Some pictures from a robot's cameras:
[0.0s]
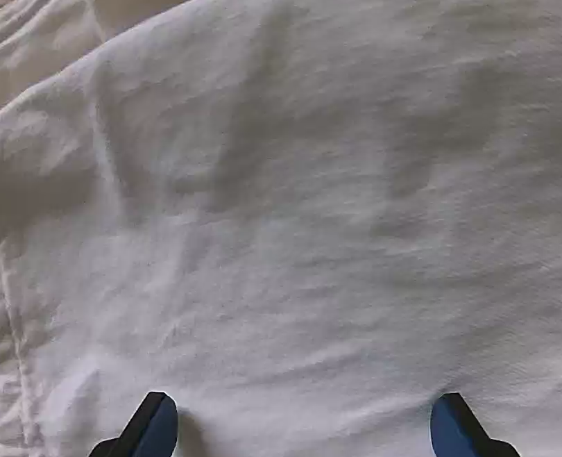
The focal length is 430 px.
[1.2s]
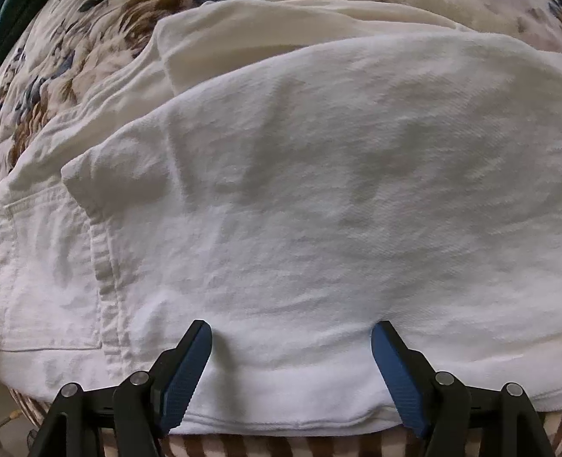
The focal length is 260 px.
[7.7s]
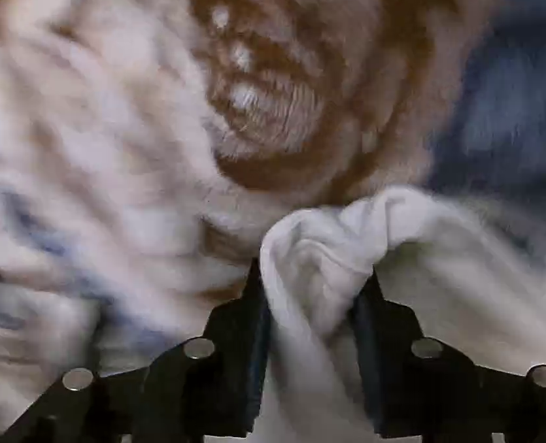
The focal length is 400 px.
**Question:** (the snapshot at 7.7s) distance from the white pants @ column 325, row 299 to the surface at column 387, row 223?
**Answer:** Approx. 2.4 centimeters.

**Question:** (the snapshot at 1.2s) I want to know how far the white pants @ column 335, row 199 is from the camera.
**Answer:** Approx. 9.8 centimeters.

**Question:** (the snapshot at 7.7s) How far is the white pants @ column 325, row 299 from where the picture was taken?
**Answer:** Approx. 9.9 centimeters.

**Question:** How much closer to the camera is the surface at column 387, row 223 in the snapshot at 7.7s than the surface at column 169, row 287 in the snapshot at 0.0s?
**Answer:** 2.4 centimeters.

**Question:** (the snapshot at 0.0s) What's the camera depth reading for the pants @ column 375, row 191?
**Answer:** Approx. 10.0 centimeters.

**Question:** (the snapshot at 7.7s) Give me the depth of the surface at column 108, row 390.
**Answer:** Approx. 7.1 centimeters.

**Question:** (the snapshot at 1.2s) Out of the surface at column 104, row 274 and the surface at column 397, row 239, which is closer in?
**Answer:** The surface at column 397, row 239.

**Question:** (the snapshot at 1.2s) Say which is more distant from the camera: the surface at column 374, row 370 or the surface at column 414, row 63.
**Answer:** The surface at column 374, row 370.

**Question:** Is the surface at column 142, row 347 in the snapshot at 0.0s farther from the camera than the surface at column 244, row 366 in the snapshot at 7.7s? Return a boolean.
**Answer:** True

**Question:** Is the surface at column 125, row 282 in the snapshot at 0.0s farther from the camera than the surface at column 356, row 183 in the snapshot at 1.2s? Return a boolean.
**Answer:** True

